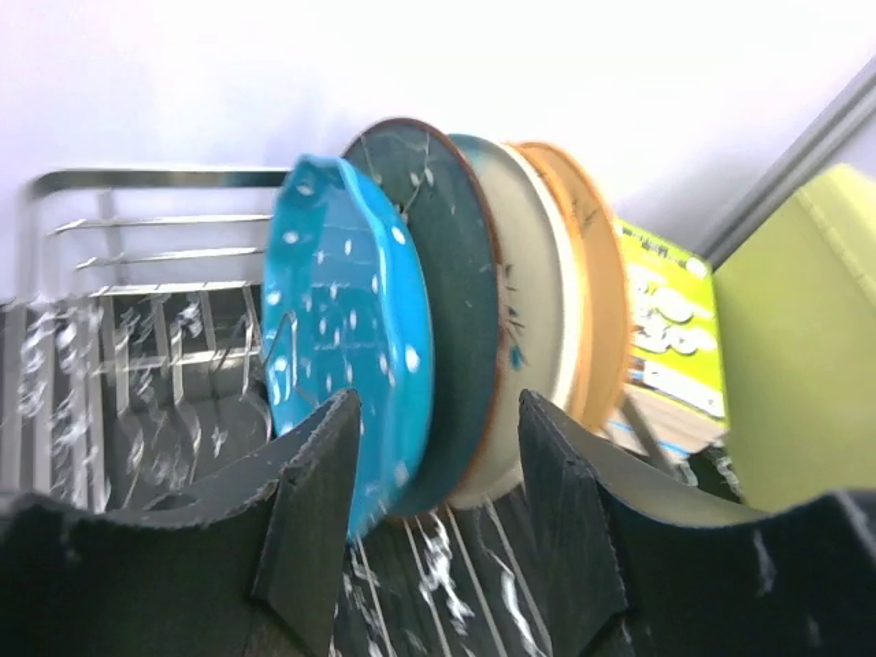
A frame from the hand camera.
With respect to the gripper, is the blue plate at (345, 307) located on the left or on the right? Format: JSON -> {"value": "left"}
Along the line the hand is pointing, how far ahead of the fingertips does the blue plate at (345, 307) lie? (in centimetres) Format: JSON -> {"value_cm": 11.3}
